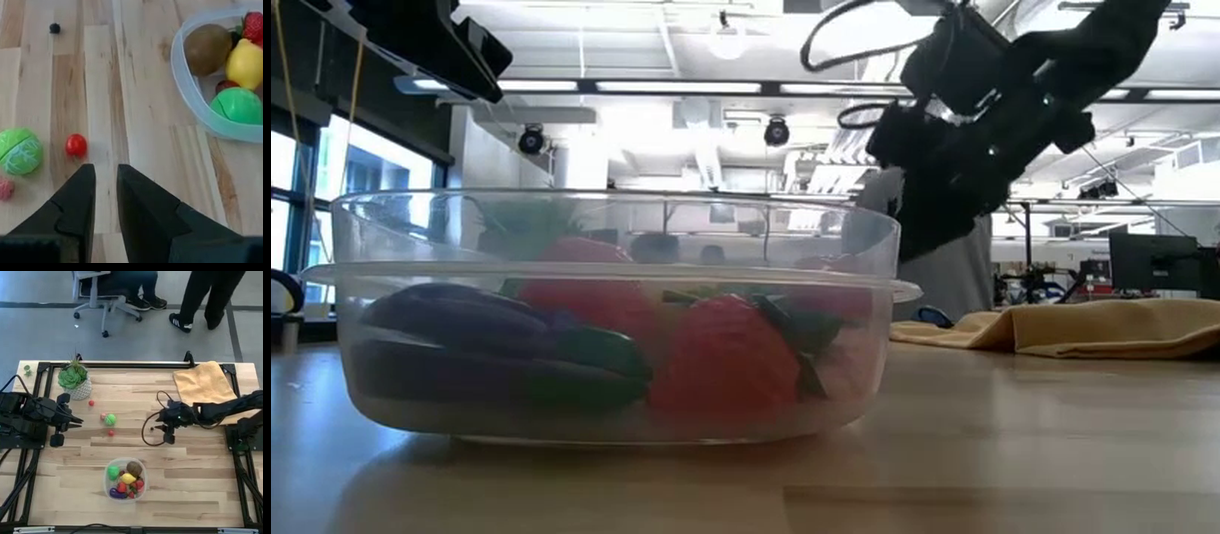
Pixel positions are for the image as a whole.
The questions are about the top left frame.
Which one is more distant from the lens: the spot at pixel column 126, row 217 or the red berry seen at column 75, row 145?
the red berry seen at column 75, row 145

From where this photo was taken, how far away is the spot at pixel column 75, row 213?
roughly 6.6 cm

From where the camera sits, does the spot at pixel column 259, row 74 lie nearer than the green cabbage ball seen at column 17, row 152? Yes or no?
no

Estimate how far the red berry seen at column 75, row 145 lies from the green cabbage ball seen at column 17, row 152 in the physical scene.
roughly 6.0 cm

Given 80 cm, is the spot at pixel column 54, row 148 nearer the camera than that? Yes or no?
yes

